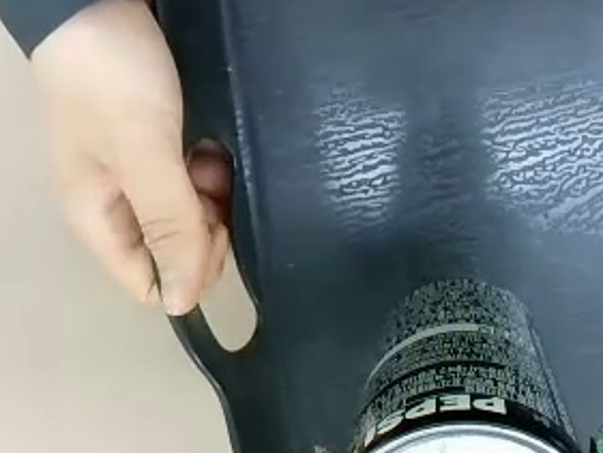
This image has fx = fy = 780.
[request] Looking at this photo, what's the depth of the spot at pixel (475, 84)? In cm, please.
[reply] 30.1 cm
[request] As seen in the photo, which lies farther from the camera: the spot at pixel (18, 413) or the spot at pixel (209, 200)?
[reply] the spot at pixel (18, 413)
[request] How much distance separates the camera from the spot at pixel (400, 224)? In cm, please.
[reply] 31.5 cm
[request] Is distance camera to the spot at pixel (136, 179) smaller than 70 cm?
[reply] yes
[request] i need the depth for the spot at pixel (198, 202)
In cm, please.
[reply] 29.0 cm
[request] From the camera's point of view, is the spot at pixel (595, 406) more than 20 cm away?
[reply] yes
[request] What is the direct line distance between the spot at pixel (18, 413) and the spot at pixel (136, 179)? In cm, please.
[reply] 38.4 cm
